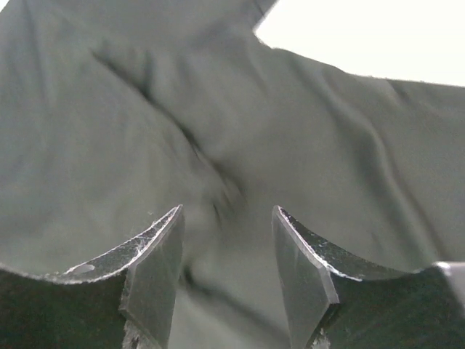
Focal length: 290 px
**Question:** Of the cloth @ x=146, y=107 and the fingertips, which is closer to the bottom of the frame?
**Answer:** The fingertips are closer to the bottom edge than the cloth @ x=146, y=107.

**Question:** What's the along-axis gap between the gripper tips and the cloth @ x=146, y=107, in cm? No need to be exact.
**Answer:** Estimated 8 cm.

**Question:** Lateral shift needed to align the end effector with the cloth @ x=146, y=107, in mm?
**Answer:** I'd say 56 mm to the left.

